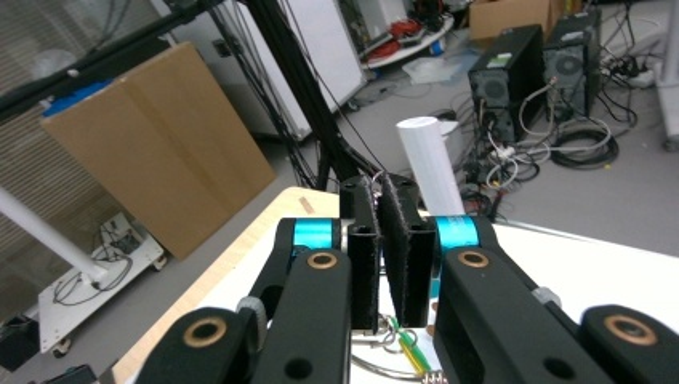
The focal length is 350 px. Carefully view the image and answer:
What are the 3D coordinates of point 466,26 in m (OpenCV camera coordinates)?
(1.008, -1.307, 2.740)

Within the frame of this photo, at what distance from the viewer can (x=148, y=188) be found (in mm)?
1705

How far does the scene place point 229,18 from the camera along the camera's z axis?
3.939ft

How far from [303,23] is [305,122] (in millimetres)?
572

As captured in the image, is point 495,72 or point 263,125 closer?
point 495,72

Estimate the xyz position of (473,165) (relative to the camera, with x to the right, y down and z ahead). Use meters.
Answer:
(0.565, -0.109, 1.469)

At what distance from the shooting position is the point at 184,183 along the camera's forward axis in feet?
5.988

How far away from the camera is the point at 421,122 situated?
0.169 metres

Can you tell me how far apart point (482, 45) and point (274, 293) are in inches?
106.89

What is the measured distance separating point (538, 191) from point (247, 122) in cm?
187.1

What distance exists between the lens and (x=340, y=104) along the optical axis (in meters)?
2.355

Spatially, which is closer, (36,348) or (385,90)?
(36,348)

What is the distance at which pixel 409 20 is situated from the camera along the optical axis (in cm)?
260.3

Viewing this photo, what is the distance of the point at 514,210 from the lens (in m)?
1.247

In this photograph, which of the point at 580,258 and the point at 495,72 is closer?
the point at 580,258

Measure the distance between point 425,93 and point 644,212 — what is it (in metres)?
1.406

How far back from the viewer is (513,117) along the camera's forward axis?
1439mm
